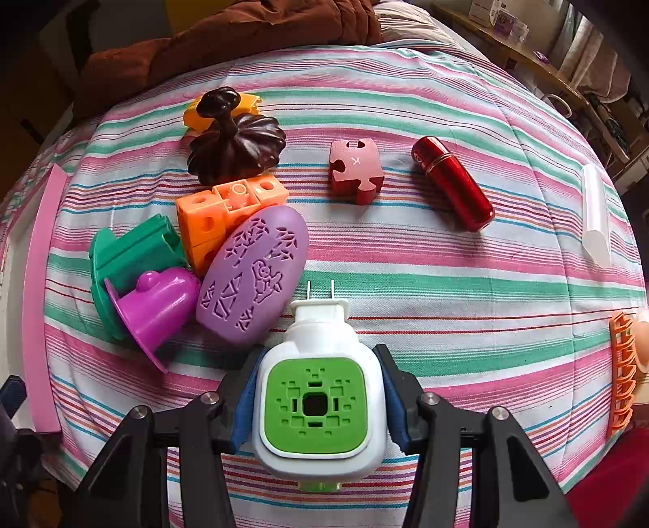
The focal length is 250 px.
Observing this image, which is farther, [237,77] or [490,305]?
[237,77]

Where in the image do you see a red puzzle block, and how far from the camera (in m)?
(357, 171), 0.133 m

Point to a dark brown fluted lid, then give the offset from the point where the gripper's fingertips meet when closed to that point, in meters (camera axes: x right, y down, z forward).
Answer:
(235,146), offset (-0.047, -0.111, -0.013)

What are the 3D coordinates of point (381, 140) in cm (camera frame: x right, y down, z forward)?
(4.6, -10.5, 15.7)

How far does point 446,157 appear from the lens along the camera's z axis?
0.414ft

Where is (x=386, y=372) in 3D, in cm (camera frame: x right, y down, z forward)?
(2.6, 3.4, 9.0)

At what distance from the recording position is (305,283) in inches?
5.02

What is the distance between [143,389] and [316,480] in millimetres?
111

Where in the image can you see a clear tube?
(594, 215)

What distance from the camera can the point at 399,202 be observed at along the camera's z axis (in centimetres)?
14.2

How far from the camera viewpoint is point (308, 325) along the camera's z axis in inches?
3.82

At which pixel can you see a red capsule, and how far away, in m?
(452, 189), 0.128 m

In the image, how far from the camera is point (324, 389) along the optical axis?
7.9 cm

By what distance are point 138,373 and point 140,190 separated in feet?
0.443

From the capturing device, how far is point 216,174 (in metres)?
0.118

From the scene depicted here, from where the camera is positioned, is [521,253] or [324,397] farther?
[521,253]

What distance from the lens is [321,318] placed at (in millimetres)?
105

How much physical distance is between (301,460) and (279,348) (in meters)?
0.043

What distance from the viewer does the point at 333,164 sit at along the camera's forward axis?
136 millimetres

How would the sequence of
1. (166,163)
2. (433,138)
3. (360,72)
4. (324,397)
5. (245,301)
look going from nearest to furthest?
(324,397), (245,301), (433,138), (166,163), (360,72)

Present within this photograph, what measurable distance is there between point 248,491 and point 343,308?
11.1cm
